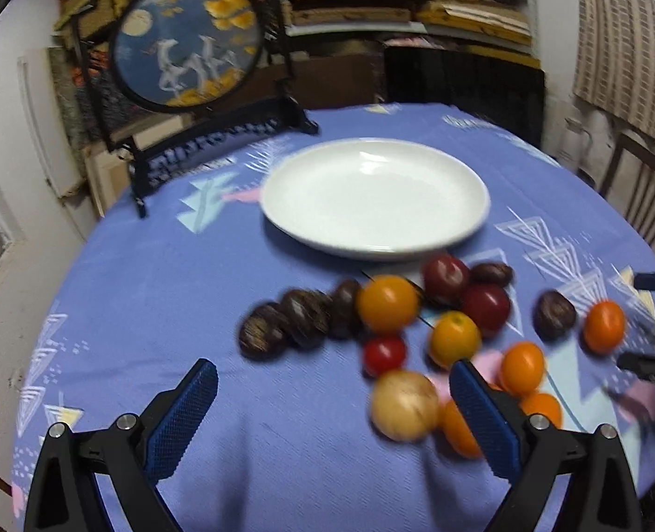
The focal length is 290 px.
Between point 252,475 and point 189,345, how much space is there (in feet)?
0.386

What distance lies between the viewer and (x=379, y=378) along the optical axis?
6.41 inches

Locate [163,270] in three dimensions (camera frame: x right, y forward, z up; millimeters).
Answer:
(-183, 282, -3)

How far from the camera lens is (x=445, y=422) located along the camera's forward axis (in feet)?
0.424

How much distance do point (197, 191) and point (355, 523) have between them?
457 millimetres

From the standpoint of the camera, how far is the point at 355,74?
41.76 inches

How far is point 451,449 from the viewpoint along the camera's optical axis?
132 millimetres

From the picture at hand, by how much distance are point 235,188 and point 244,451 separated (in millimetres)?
354

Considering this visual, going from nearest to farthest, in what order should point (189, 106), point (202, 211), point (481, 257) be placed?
point (481, 257) < point (202, 211) < point (189, 106)

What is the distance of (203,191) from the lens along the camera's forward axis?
0.408 meters

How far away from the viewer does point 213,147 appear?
1.624 ft

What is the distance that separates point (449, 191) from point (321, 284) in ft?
0.674

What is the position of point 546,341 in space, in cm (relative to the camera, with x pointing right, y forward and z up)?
(17.3, 17.2, -5.7)

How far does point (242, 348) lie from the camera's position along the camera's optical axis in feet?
0.613

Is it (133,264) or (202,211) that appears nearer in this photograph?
(133,264)

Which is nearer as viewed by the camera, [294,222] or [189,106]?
[294,222]

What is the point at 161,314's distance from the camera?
236 millimetres

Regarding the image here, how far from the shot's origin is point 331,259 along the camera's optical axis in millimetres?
264

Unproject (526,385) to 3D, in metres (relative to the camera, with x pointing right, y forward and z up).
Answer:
(0.121, 0.132, -0.071)

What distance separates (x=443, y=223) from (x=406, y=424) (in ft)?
0.696

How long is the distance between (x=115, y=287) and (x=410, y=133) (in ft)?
1.805

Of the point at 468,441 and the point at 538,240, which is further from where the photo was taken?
the point at 538,240

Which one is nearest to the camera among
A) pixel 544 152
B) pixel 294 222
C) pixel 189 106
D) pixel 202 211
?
pixel 294 222
